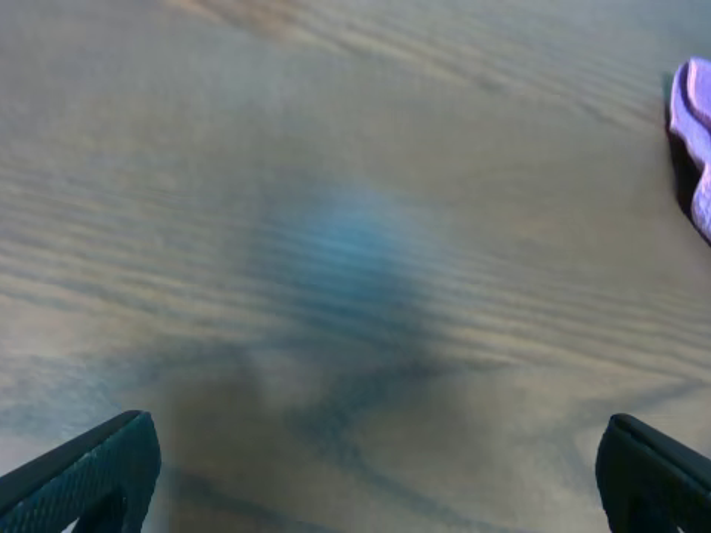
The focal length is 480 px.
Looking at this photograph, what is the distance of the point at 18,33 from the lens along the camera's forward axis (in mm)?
237

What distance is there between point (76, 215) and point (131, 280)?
3.8 centimetres

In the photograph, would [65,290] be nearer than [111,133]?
Yes

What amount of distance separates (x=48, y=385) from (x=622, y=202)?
316 millimetres

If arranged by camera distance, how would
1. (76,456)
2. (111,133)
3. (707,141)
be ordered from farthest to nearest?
1. (707,141)
2. (111,133)
3. (76,456)

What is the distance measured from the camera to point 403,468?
0.643ft

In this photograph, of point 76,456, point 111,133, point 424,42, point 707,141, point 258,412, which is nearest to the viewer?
point 76,456

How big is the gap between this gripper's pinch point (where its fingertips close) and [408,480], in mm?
114

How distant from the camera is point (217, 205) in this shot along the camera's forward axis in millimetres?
225

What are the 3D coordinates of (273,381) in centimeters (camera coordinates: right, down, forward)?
(-3.3, 4.7, 19.8)

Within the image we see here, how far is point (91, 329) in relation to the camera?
0.620ft

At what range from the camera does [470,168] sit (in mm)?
274

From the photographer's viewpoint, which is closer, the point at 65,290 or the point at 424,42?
the point at 65,290

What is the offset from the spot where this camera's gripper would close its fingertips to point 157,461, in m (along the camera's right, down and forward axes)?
(-0.043, 0.006, 0.004)

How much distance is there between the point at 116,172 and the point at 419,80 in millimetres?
181

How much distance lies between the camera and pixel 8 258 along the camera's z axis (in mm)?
192

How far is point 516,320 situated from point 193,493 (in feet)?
0.535

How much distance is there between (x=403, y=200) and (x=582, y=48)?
223mm

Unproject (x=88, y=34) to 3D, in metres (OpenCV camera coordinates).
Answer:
(-0.135, -0.117, 0.247)

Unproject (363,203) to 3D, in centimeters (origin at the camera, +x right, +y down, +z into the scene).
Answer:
(0.4, -3.2, 24.6)

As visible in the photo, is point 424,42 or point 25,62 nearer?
point 25,62

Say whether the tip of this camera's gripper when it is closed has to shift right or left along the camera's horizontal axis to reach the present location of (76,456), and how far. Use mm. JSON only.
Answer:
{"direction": "left", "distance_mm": 45}

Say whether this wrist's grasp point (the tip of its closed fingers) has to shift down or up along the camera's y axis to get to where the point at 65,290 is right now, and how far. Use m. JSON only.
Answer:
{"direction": "up", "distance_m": 0.024}

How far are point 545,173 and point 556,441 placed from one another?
6.18 inches

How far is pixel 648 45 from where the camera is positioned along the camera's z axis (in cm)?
38.3

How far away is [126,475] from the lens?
3.41 inches

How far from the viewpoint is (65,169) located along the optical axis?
214 millimetres
